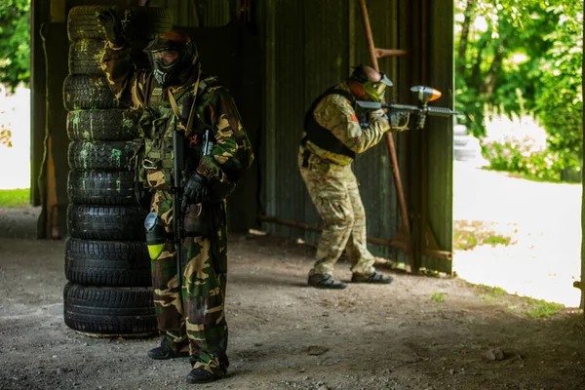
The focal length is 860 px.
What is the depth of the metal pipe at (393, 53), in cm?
882.0
